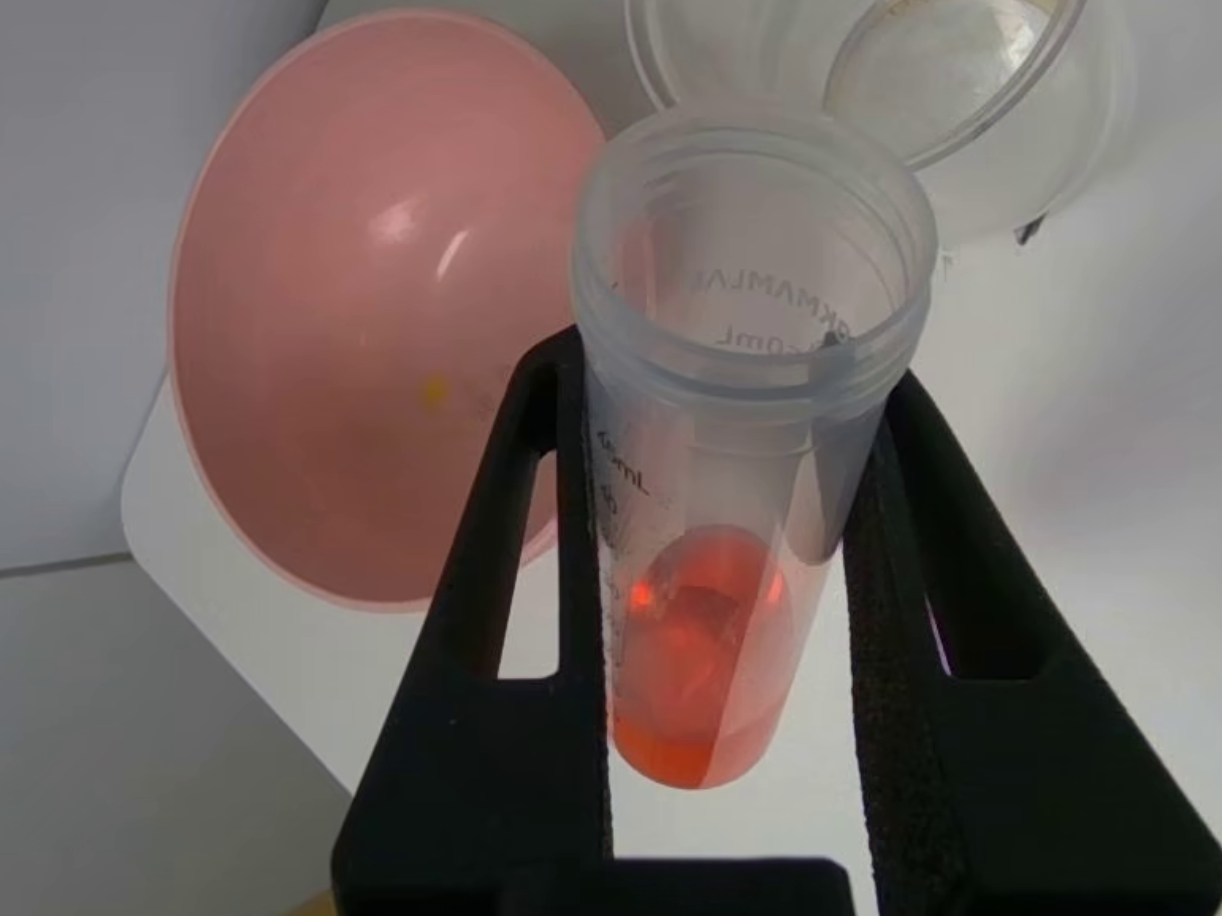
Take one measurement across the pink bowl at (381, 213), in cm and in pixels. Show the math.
Physical size ≈ 14.9 cm
Edge pixels: (239, 531), (497, 27)
Size in pixels = sqrt((497 - 239)^2 + (531 - 27)^2) = 566 px
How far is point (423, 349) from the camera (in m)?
0.325
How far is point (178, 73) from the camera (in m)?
0.333
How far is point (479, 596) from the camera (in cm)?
8.9
